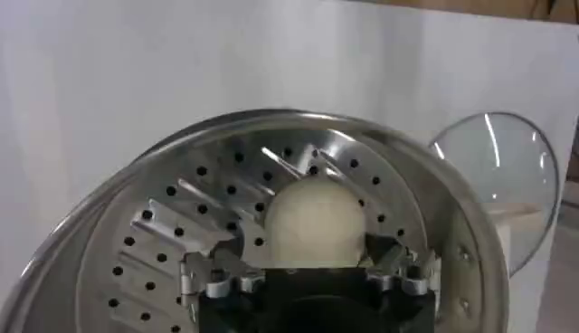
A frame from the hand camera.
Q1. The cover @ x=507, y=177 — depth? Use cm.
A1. 45.9 cm

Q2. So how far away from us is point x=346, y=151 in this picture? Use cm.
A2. 22.8 cm

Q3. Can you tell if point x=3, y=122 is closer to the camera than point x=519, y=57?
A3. yep

